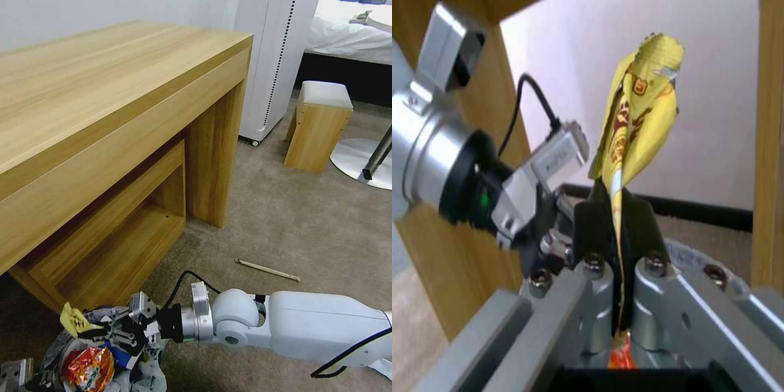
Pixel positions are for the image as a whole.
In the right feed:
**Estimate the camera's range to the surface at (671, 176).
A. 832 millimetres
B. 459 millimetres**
A

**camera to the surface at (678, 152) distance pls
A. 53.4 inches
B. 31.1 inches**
B

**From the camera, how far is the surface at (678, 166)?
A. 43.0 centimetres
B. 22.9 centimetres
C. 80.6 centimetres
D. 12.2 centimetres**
C

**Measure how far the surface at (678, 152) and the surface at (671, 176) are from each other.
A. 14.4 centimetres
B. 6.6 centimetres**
B

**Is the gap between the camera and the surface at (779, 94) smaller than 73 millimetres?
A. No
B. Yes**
A

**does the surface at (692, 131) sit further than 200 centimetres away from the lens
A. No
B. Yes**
A

